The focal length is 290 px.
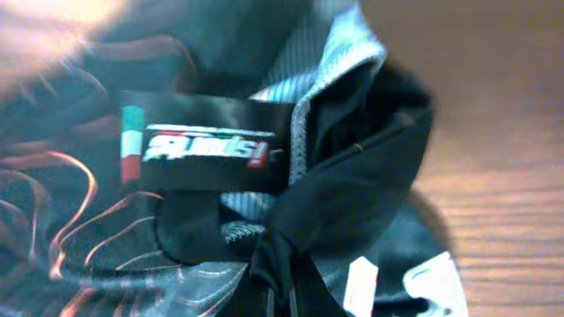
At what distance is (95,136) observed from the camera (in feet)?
0.524

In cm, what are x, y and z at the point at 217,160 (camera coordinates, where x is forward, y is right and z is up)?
(13.7, -3.0, -0.2)

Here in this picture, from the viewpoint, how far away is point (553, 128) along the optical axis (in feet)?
0.411

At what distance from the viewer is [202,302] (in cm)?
15.5

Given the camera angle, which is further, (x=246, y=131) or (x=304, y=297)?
(x=246, y=131)

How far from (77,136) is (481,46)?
0.211 m

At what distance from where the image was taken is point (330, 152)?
130 millimetres

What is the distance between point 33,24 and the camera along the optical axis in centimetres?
15.4

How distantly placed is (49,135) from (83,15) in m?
0.071

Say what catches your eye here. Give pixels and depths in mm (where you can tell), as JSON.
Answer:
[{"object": "sewn brand label", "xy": [207, 144], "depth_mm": 135}, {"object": "black fabric", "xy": [353, 190]}]

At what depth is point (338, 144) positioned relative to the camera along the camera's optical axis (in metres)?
0.129

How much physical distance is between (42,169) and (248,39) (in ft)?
0.463

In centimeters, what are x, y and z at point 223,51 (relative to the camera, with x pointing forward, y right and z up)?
(14.2, -2.8, 5.3)

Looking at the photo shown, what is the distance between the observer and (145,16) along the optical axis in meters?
0.146

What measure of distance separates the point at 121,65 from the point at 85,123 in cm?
4.0

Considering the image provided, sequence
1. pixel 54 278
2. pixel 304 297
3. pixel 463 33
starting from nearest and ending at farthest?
pixel 304 297 → pixel 463 33 → pixel 54 278

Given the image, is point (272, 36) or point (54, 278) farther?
point (54, 278)

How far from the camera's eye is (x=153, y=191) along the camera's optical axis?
0.479 feet
